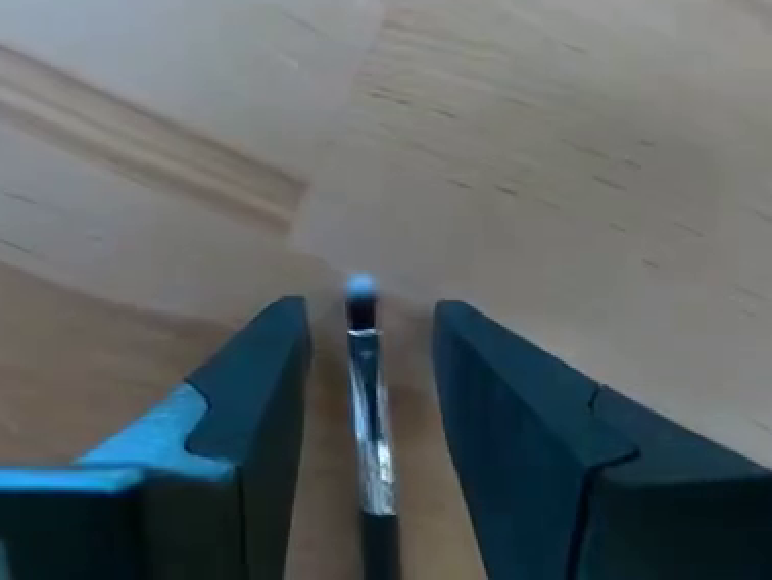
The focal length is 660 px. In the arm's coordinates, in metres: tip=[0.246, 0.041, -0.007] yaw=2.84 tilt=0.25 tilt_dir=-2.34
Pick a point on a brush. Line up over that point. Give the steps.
Brush: pixel (380, 529)
Going straight down, the gripper lands at: (380, 334)
Offset right in the picture ≈ -0.001 m
Offset up in the picture ≈ -0.032 m
Picture right, in the arm's axes = (cos(yaw), sin(yaw)) = (cos(2.84), sin(2.84)) = (-0.955, 0.297)
Picture up, in the arm's axes = (-sin(yaw), cos(yaw)) = (-0.297, -0.955)
Move = offset right · picture right + offset up · picture up = -0.001 · (-0.955, 0.297) + (-0.032) · (-0.297, -0.955) = (0.010, 0.030) m
Goal = tip + move = (0.246, 0.041) + (0.010, 0.030) = (0.256, 0.071) m
Distance to move = √(0.010² + 0.030²) = 0.032 m
Lined up before the move (within 0.02 m)? 0.032 ≥ 0.02, so no
